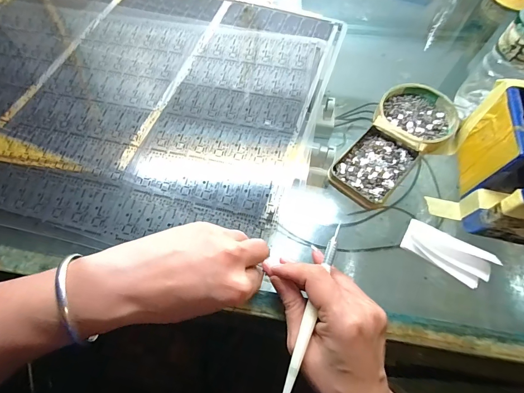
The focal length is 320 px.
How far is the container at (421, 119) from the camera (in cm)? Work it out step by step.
Opposite edges: (372, 120), (459, 120)
Real size ≈ 9.7 cm
Size in the image = 459 − 372 = 87 px
Distance from the camera = focal length × real size / size in the image = 320 × 9.7 / 87 = 35.7 cm
